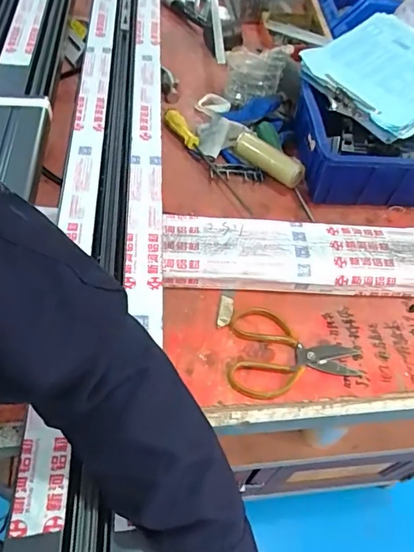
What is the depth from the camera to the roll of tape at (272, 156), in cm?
77.8
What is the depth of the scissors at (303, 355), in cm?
59.5
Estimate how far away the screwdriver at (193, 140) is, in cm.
80.5
